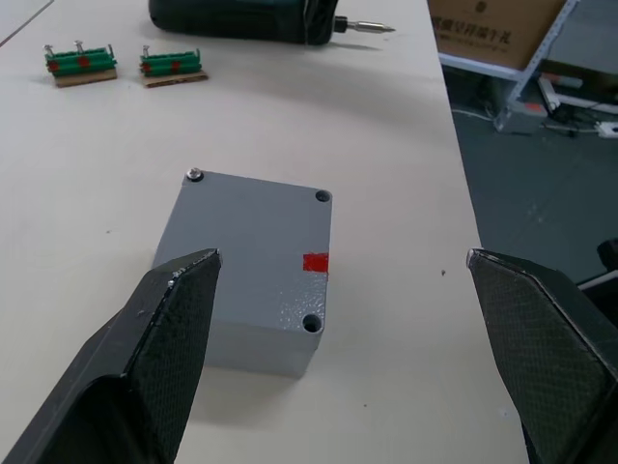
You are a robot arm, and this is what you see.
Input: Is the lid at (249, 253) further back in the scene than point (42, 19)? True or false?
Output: false
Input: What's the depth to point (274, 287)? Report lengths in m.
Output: 0.152
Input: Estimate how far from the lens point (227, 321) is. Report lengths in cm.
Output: 14.0
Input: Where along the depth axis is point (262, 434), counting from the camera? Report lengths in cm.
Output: 16.5
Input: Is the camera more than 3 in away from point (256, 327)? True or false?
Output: true
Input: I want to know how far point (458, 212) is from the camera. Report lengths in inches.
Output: 10.3
